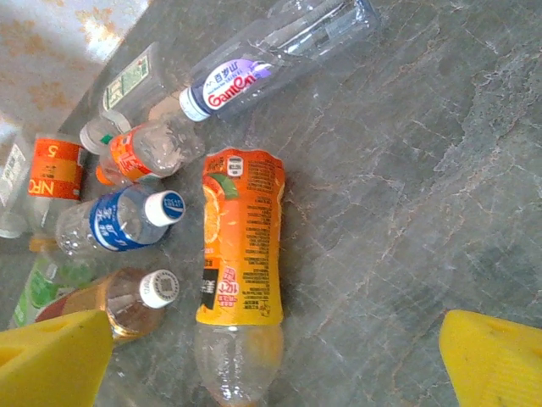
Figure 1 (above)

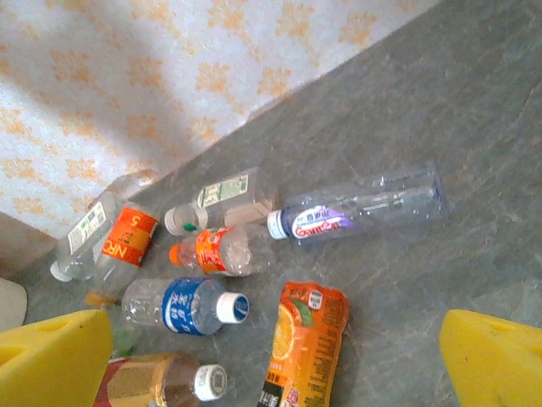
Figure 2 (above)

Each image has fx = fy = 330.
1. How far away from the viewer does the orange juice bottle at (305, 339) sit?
27.2 cm
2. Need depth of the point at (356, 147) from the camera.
41.8 cm
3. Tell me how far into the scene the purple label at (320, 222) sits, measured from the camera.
33.2 cm
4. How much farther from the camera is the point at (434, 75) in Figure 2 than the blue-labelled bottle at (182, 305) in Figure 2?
6.4 cm
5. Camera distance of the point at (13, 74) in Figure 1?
46.1 cm
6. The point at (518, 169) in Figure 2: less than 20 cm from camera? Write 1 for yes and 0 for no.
0
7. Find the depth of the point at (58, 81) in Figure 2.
45.4 cm
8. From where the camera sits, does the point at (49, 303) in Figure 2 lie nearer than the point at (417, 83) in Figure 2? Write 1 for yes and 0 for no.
0
